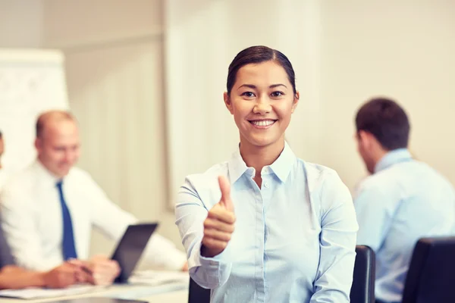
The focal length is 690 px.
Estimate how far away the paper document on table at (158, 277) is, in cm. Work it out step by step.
Edge pixels: (130, 277), (188, 279)
Real size ~ 23.3 cm
Size in pixels = sqrt((188 - 130)**2 + (279 - 277)**2) = 58 px
Depth = focal length * real size / size in pixels = 690 * 23.3 / 58 = 277.2 cm
